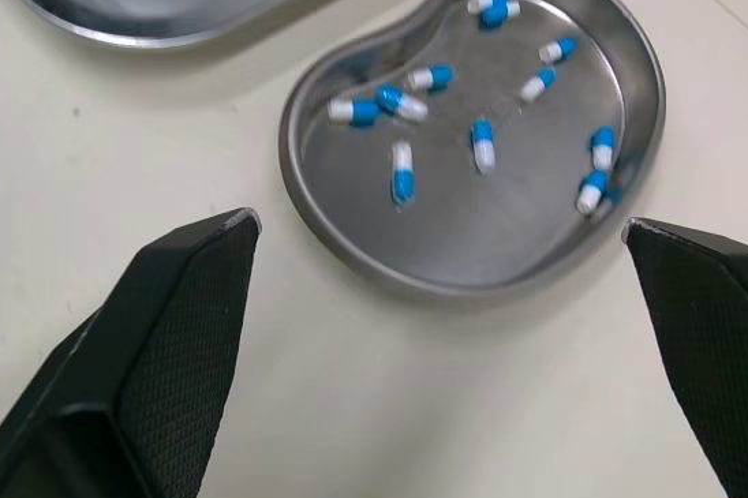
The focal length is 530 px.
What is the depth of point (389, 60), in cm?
21.0
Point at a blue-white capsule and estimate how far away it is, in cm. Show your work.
Location: (481, 133)
Opposite edges: (480, 117), (486, 173)
Size in the image = sqrt((486 - 480)^2 + (173 - 117)^2) = 56 px
True size ≈ 2.4 cm
Depth = focal length * true size / size in the image = 530 * 2.4 / 56 = 22.7 cm
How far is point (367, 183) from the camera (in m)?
0.20
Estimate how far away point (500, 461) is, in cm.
17.0
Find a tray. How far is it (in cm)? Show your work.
Location: (500, 232)
Opposite edges: (401, 20), (570, 265)
Size in the image = sqrt((570 - 401)^2 + (265 - 20)^2) = 298 px
True size ≈ 11.3 cm
Depth = focal length * true size / size in the image = 530 * 11.3 / 298 = 20.1 cm
